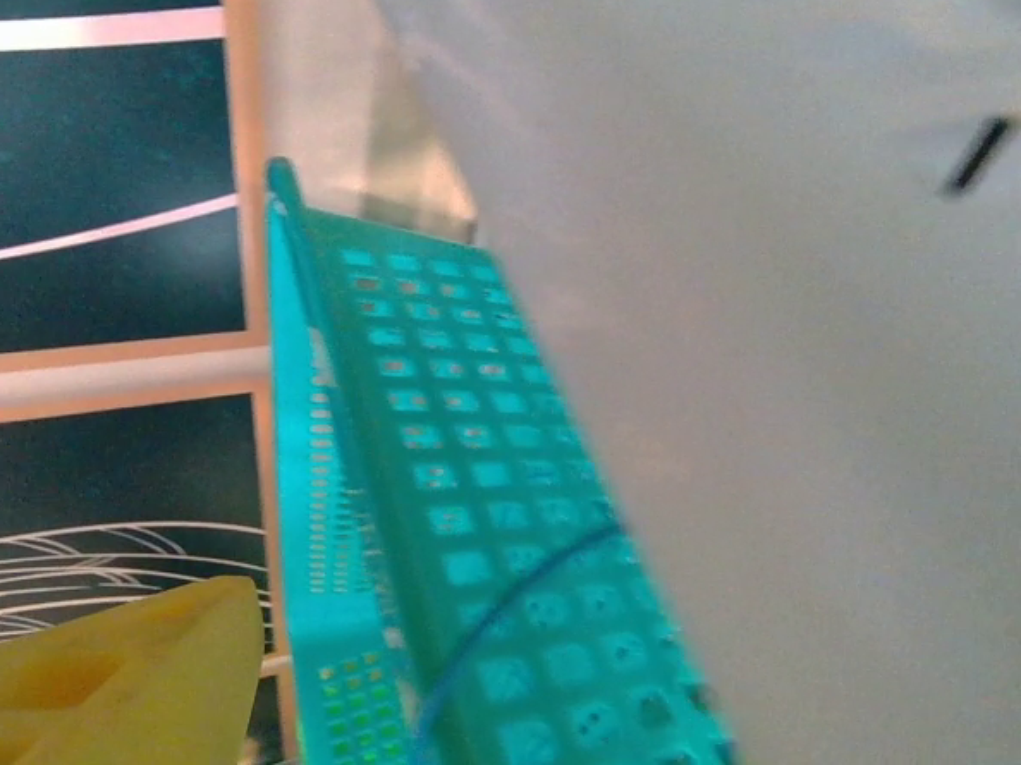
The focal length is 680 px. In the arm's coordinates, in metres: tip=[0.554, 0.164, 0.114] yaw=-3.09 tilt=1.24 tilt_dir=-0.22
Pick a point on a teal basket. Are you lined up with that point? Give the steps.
Teal basket: at (461, 447)
Where the gripper would land if lowered straight down: (978, 501)
Error right in the picture ~ -0.048 m
Error up in the picture ~ 0.006 m
Picture right, in the arm's axes = (cos(yaw), sin(yaw)) = (cos(-3.09), sin(-3.09)) = (-0.999, -0.052)
Picture up, in the arm's axes = (-sin(yaw), cos(yaw)) = (0.052, -0.999)
Move = error right * picture right + error up * picture up = -0.048 * (-0.999, -0.052) + 0.006 * (0.052, -0.999) = (0.048, -0.003) m
Goal = tip + move = (0.554, 0.164) + (0.048, -0.003) = (0.602, 0.161) m
Distance to move = sqrt(0.048**2 + (-0.003)**2) = 0.048 m
Lined up (within 0.02 m)? 0.048 >= 0.02, so no
